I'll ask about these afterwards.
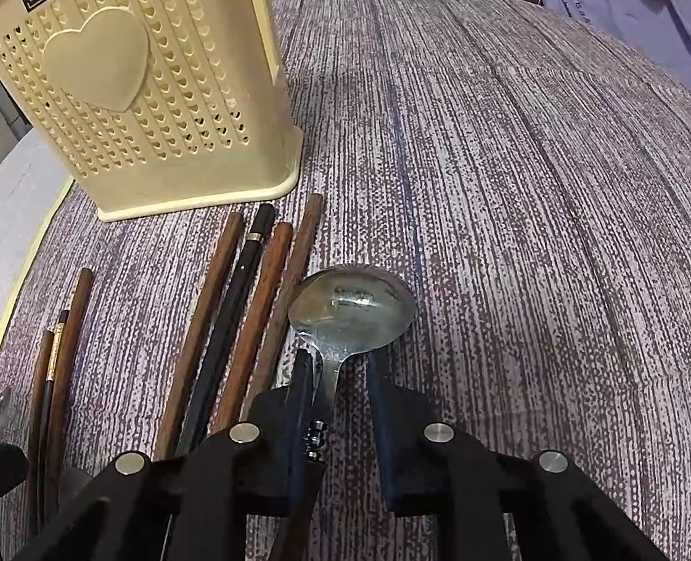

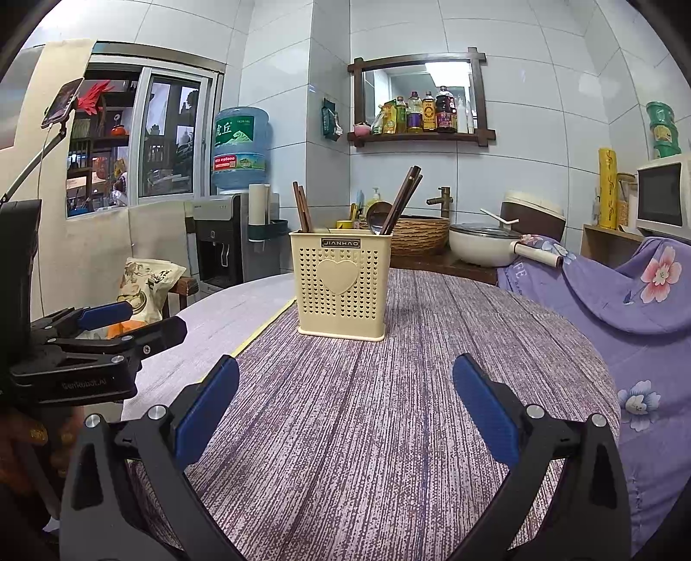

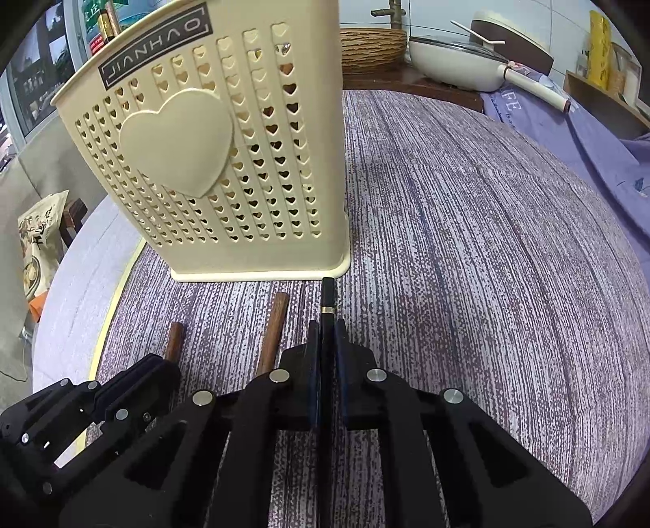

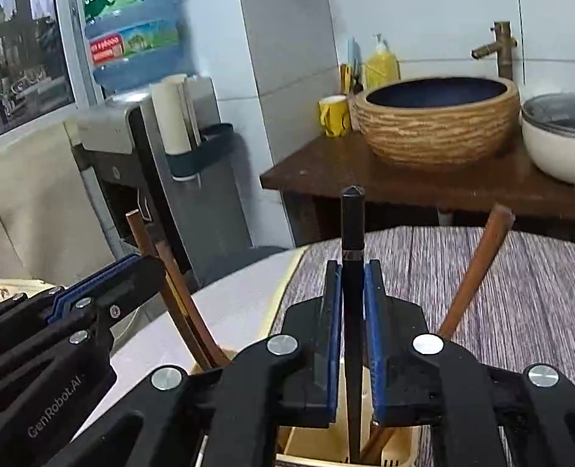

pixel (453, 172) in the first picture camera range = 0.184 m
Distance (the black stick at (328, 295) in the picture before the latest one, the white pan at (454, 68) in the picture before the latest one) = 0.617 m
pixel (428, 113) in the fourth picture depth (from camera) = 0.634 m
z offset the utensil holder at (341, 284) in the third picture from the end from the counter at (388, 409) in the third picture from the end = 0.125 m
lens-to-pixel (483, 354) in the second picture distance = 0.328 m
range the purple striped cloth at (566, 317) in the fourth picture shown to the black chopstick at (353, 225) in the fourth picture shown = 0.382 m
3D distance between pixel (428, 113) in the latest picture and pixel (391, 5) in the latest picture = 0.531 m
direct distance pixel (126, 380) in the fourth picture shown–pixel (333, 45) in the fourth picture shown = 1.078 m
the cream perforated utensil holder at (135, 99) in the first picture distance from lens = 0.134 m
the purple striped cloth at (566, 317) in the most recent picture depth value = 0.339 m
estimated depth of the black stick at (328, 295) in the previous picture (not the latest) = 0.138 m
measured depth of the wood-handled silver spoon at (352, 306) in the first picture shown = 0.137 m
